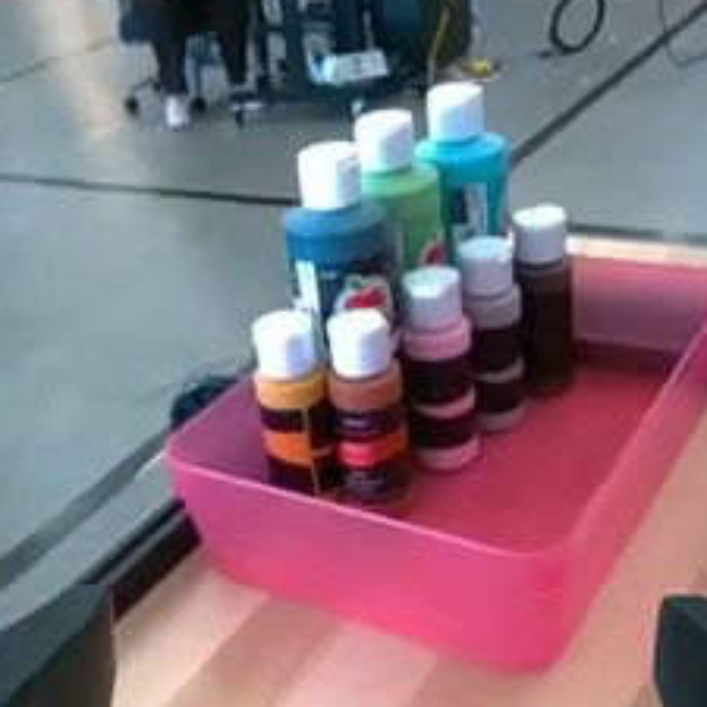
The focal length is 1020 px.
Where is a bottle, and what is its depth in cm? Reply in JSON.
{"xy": [435, 325], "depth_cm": 47.8}
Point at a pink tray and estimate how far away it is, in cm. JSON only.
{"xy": [469, 573], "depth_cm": 37.2}
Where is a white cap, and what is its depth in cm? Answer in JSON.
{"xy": [331, 174], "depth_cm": 44.7}
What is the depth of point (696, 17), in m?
4.54
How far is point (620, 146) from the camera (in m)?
3.36
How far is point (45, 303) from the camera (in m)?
2.96
